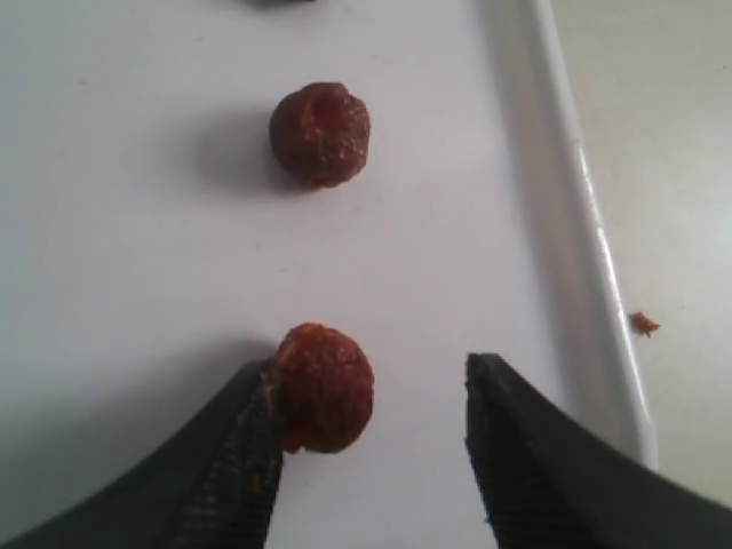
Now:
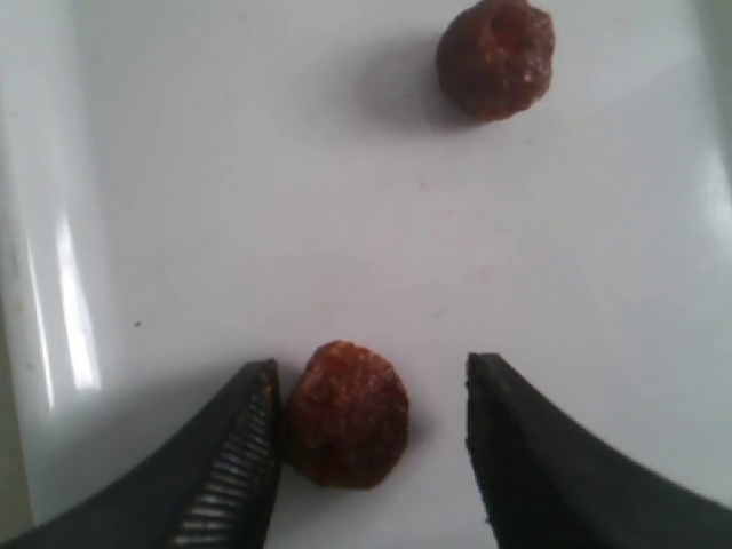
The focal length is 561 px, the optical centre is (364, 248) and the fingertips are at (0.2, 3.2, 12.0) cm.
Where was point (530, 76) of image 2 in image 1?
[344, 154]
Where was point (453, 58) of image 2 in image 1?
[282, 135]
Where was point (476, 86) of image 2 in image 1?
[300, 160]
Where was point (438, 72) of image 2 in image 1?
[271, 145]
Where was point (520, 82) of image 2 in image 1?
[337, 159]
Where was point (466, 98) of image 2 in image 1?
[295, 170]
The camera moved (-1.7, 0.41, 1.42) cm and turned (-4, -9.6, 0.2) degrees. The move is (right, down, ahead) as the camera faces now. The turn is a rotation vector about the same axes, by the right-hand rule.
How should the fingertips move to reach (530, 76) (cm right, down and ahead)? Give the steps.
Same point in image 1: (344, 154)
Lens distortion: small
Without the rotation = (344, 154) rotated by (4, 9.6, -0.2) degrees = (438, 112)
Disparity in x = 438 − 530 = -92 px
Pixels from centre = 438 − 364 = 74 px
Depth = (focal length × move right − pixels from centre × move ahead) ÷ disparity = (561 × (-1.7) − 74 × 1.42) ÷ (-92) = (-953.7 − 105.08) ÷ (-92) = -1058.78 ÷ (-92) = 11.5 cm
Right of the camera = (x − centre x) × depth ÷ focal length = (530 − 364) × 11.5 ÷ 561 = 3.4 cm
Down from the camera = (y − centre y) × depth ÷ focal length = (76 − 248) × 11.5 ÷ 561 = -3.5 cm
Offset = (right, down, depth) − fingertips = (3.4, -3.5, 11.5) − (0.2, 3.2, 12.0) = (3.2, -6.7, -0.5) cm
Would closing now pinch that exact spot? no
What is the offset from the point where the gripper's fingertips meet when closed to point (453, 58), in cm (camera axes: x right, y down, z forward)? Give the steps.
Same point in image 1: (282, 135)
Lens distortion: small
Without the rotation = (282, 135) rotated by (4, 9.6, -0.2) degrees = (376, 95)
Disparity in x = 376 − 453 = -77 px
Pixels from centre = 376 − 364 = 12 px
Depth = (focal length × move right − pixels from centre × move ahead) ÷ disparity = (561 × (-1.7) − 12 × 1.42) ÷ (-77) = (-953.7 − 17.04) ÷ (-77) = -970.74 ÷ (-77) = 12.6 cm
Right of the camera = (x − centre x) × depth ÷ focal length = (453 − 364) × 12.6 ÷ 561 = 2.0 cm
Down from the camera = (y − centre y) × depth ÷ focal length = (58 − 248) × 12.6 ÷ 561 = -4.3 cm
Offset = (right, down, depth) − fingertips = (2.0, -4.3, 12.6) − (0.2, 3.2, 12.0) = (1.8, -7.5, 0.6) cm
Would closing now pinch that exact spot? no
